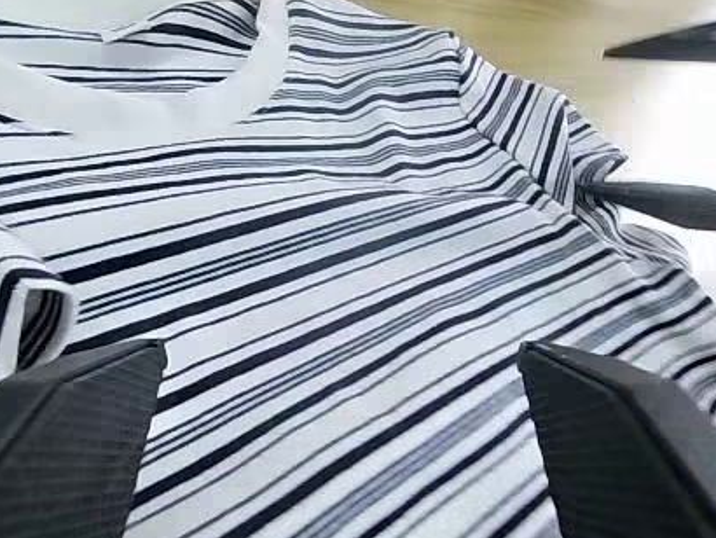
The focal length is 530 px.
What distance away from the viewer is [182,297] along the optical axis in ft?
0.470

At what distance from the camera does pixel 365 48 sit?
0.882 feet

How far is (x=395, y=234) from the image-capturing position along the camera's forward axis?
0.200m

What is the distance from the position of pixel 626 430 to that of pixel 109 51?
201 mm

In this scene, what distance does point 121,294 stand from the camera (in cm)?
13.6

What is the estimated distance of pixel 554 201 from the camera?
256mm

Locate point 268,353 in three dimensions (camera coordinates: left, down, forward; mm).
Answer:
(25, 23, 143)

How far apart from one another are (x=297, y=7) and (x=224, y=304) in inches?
6.64

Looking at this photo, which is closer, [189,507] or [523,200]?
[189,507]

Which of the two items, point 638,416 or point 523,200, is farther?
point 523,200

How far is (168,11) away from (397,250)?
0.414 ft

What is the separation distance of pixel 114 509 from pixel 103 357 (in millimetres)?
23

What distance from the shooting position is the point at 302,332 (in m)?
0.152

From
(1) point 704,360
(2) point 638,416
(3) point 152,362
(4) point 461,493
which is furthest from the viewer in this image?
(1) point 704,360

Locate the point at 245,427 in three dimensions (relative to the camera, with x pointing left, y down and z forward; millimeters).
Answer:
(27, 38, 125)

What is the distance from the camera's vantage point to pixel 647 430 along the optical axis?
0.060m

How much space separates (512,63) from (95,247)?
1.007ft

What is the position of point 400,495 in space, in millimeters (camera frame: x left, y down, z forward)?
(-11, 57, 127)

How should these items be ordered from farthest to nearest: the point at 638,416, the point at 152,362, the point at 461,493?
the point at 461,493
the point at 152,362
the point at 638,416

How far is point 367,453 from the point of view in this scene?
0.133m

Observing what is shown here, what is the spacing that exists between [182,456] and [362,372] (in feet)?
0.184

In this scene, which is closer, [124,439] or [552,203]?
[124,439]

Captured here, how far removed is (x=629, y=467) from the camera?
0.062m
